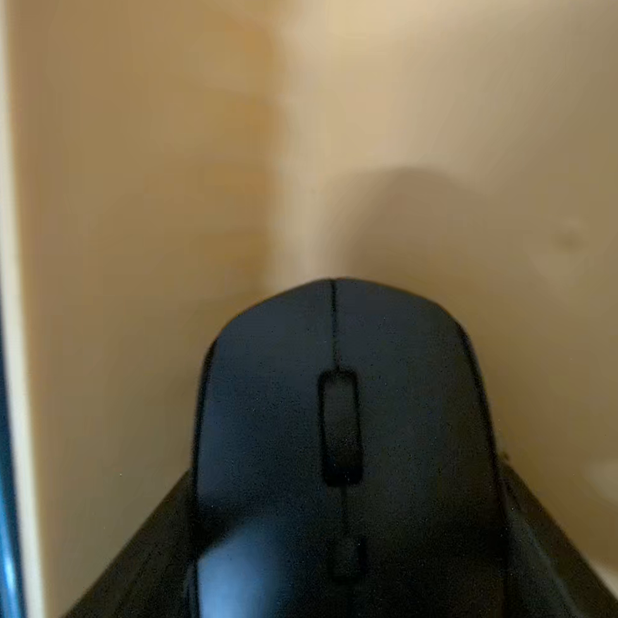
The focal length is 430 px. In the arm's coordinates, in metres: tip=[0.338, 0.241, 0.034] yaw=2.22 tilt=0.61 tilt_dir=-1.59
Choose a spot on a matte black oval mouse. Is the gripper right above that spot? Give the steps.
Matte black oval mouse: pixel (340, 416)
Where the gripper would land: (345, 490)
Error right in the picture ≈ 0.008 m
Error up in the picture ≈ 0.025 m
Picture right, in the arm's axes = (cos(yaw), sin(yaw)) = (cos(2.22), sin(2.22)) = (-0.605, 0.797)
Picture up, in the arm's axes = (-sin(yaw), cos(yaw)) = (-0.797, -0.605)
Move = error right · picture right + error up · picture up = 0.008 · (-0.605, 0.797) + 0.025 · (-0.797, -0.605) = (-0.025, -0.009) m
Goal = tip + move = (0.338, 0.241) + (-0.025, -0.009) = (0.313, 0.232) m
Length of the move = √((-0.025)² + (-0.009)²) = 0.027 m
Lined up (within 0.02 m)? 0.027 ≥ 0.02, so no
